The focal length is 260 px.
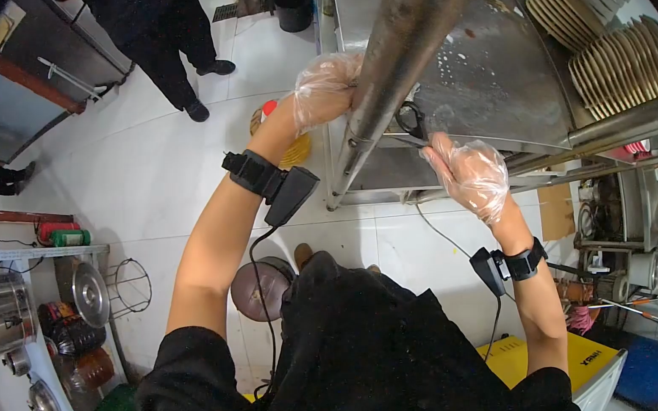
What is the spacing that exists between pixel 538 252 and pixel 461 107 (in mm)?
222

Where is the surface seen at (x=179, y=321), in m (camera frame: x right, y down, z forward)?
(-0.144, 0.107, 0.200)

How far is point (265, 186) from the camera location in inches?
10.75

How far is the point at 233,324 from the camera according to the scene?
123.0 centimetres

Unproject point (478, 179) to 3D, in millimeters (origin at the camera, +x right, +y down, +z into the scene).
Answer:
(166, -32, 255)

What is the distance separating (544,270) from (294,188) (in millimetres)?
318

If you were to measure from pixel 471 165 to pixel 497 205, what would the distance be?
5.9 centimetres

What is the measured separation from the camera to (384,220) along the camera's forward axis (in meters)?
1.35

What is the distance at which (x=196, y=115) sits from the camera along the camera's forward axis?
1322 mm

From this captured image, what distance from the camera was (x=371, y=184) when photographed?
73.5 cm

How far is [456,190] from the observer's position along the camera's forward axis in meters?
0.28

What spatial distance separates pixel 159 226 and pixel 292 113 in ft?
4.72

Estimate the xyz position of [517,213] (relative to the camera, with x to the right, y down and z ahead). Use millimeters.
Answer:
(233, 5, 261)

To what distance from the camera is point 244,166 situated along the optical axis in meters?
0.25

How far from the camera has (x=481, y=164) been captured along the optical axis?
252 mm

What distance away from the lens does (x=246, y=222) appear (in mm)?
271
